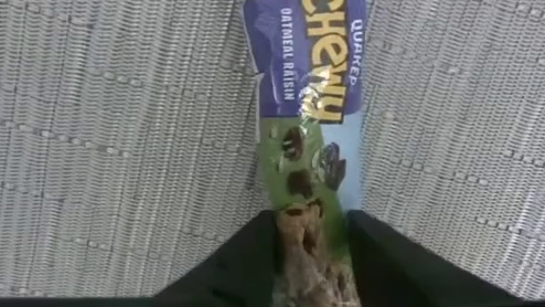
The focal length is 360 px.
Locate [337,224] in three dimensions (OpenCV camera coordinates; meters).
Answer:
(0.018, 0.020, 0.101)

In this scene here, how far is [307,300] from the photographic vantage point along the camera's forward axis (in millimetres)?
100

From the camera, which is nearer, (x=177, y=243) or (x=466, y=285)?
(x=466, y=285)

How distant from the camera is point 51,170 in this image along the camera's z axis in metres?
0.116

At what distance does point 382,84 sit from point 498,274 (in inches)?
3.39

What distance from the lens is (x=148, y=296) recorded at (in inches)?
4.82

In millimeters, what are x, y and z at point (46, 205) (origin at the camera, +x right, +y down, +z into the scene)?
(-74, 17, 118)

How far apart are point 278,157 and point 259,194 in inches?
1.08

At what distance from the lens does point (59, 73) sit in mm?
111

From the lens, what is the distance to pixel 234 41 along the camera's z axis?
0.371 ft

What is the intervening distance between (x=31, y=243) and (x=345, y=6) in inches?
4.86

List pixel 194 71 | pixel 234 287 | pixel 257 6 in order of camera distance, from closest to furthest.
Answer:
pixel 234 287 < pixel 257 6 < pixel 194 71

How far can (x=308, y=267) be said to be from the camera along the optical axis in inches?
3.91

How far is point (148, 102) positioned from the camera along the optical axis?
0.376ft

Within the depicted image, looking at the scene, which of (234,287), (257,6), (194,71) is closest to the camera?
(234,287)

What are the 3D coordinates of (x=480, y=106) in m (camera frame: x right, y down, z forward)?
(0.072, -0.016, 0.122)

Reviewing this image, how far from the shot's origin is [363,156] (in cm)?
12.2

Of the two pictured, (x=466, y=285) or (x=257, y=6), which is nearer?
(x=466, y=285)

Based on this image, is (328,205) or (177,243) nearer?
(328,205)

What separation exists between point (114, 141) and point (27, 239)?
0.147 ft

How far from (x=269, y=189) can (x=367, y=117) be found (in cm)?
4.4

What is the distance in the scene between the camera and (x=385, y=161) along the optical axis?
4.84 inches

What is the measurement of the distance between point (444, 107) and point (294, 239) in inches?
2.72
